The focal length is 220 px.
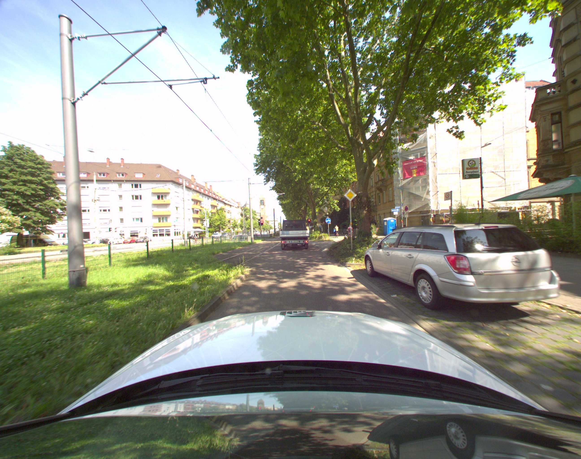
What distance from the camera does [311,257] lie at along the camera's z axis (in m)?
11.6

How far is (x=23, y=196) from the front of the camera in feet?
107

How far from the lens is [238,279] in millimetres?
6125

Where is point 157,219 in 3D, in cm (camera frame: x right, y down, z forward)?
(-3516, -212, 5590)

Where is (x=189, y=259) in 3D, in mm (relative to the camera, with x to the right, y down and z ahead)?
(-4884, 1460, 10146)

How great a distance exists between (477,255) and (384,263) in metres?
2.31

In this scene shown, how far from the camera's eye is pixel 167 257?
13028 mm

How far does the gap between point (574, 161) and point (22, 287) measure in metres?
24.1

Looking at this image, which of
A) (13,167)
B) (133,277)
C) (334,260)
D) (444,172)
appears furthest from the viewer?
(13,167)

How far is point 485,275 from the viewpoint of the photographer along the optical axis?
325 cm

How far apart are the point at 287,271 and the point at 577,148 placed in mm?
16631

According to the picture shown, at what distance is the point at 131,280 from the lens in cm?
658

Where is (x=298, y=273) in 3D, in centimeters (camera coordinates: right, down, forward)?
(14, 151, 738)

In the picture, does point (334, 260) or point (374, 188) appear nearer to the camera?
point (334, 260)

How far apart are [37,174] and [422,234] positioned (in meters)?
53.4

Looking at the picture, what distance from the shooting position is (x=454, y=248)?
3.44 m

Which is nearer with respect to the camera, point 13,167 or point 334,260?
point 334,260

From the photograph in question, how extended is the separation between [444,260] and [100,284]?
27.1 ft

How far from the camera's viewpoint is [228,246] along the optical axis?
66.0ft

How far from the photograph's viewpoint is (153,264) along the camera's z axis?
380 inches

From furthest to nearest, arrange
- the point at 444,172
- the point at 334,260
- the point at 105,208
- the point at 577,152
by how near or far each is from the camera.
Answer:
the point at 105,208 > the point at 444,172 > the point at 577,152 > the point at 334,260

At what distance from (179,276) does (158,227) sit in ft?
190

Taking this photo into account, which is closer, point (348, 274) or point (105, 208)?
point (348, 274)
